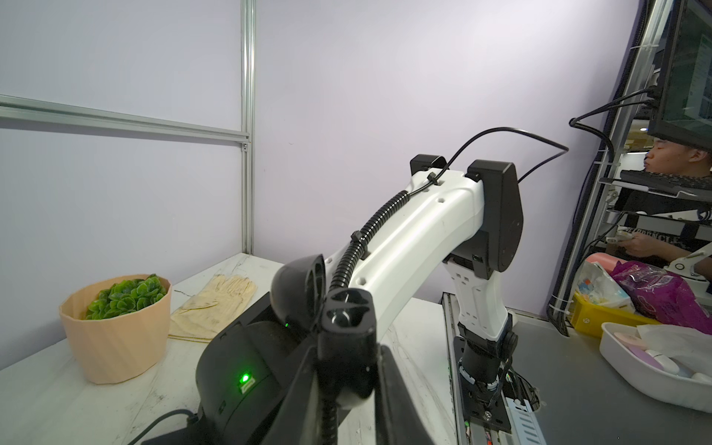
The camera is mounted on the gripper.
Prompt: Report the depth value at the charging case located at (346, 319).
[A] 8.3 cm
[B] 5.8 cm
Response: [A] 8.3 cm

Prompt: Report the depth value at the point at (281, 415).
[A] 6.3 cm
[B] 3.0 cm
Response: [A] 6.3 cm

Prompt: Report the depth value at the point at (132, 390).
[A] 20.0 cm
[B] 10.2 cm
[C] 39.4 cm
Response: [C] 39.4 cm

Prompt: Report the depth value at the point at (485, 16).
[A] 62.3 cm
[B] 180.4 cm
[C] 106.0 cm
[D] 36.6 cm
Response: [A] 62.3 cm

